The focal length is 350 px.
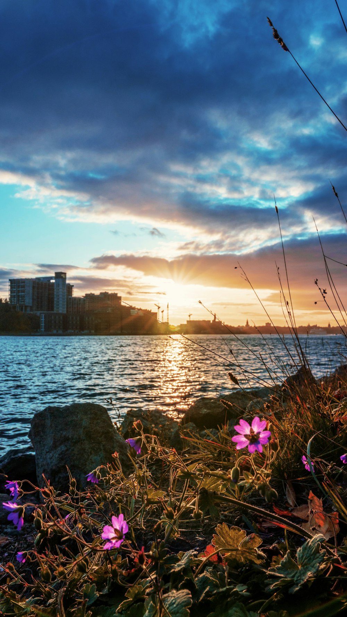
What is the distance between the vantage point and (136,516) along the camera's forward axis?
2.01 metres

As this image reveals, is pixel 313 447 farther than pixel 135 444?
Yes

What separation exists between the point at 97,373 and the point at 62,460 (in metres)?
24.5

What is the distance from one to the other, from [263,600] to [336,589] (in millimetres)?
290

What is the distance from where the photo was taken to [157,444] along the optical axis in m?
2.26

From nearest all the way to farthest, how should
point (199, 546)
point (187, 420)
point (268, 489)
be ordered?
1. point (268, 489)
2. point (199, 546)
3. point (187, 420)

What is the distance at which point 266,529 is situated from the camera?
193 cm

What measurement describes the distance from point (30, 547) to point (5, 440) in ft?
25.8

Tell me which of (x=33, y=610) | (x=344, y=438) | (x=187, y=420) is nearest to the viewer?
(x=33, y=610)

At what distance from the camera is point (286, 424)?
2889 mm

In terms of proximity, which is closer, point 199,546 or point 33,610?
point 33,610

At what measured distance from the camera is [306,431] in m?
2.68

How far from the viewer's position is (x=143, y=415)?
638 cm

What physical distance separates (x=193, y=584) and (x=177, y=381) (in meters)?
21.1

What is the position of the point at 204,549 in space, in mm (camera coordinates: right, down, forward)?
(163, 1281, 1841)

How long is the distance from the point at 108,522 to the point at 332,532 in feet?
4.06

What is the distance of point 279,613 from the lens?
3.79 feet

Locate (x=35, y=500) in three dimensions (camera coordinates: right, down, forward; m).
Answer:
(-1.72, 2.41, 4.34)

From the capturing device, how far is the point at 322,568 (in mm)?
1290

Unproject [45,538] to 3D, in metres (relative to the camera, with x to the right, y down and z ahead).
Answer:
(-0.83, 1.49, 2.24)

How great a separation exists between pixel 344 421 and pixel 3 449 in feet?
27.5

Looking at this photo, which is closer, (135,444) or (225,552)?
(225,552)

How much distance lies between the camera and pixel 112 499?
2555mm
